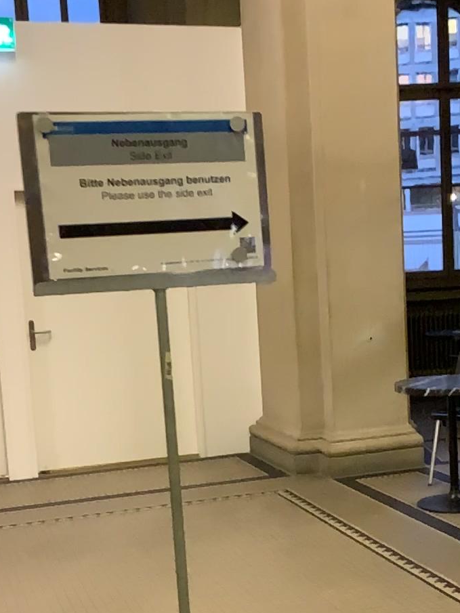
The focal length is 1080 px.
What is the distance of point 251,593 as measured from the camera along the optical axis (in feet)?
15.3

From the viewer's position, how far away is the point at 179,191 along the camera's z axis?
2088 millimetres

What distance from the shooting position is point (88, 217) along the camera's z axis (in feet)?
6.70

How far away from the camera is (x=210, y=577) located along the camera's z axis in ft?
16.0

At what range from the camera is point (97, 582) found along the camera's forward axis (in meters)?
4.86

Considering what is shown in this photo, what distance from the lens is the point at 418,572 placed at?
4757mm

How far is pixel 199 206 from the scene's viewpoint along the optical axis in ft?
6.87

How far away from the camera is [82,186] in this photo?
6.71 feet
